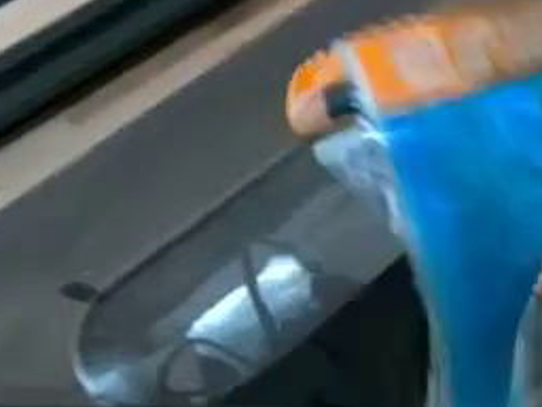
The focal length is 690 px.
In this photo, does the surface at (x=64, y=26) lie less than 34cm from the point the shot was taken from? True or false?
true
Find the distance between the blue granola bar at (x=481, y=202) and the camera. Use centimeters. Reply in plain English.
From the viewpoint of this photo, the blue granola bar at (x=481, y=202) is 8.6cm away.
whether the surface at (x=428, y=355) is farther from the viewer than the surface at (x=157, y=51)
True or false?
false
